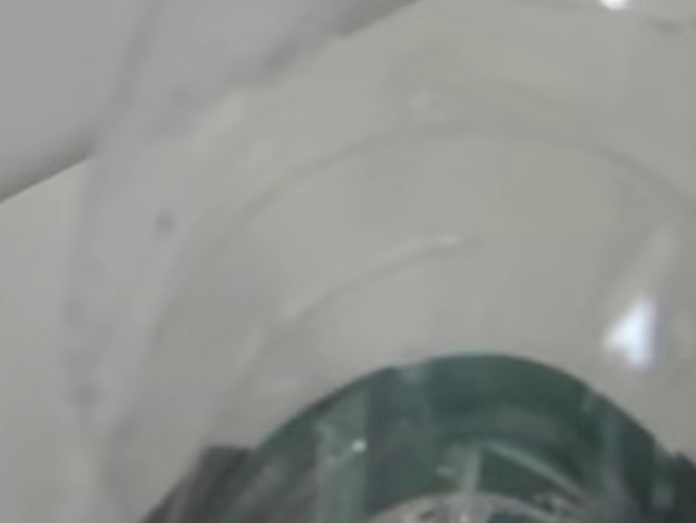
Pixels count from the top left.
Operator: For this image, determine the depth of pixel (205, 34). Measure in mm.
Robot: Pixel (205, 34) lies at roughly 358 mm from the camera.
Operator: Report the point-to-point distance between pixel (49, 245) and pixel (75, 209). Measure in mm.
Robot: The distance from pixel (49, 245) to pixel (75, 209) is 15 mm.
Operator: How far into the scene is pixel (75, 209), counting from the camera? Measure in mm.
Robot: Looking through the camera, pixel (75, 209) is about 365 mm away.
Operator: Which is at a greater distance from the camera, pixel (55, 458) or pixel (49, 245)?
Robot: Between pixel (55, 458) and pixel (49, 245), the greater distance from the camera belongs to pixel (49, 245).
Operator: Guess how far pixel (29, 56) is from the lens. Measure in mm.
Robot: The camera is separated from pixel (29, 56) by 340 mm.
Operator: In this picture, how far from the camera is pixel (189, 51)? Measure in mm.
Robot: Relative to the camera, pixel (189, 51) sits at a depth of 355 mm.
